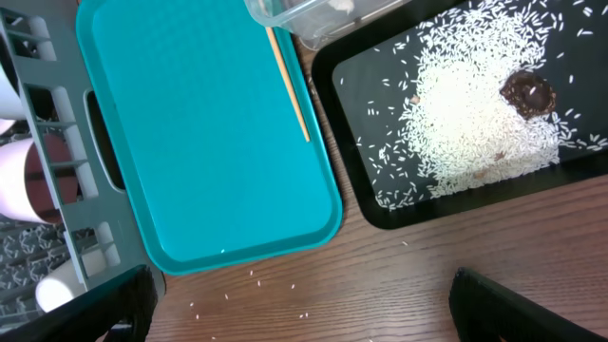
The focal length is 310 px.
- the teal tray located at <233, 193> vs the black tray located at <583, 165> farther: teal tray
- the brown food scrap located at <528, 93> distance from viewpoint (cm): 25.5
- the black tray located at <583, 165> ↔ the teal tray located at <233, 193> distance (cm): 35.4
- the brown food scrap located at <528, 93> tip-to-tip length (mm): 42
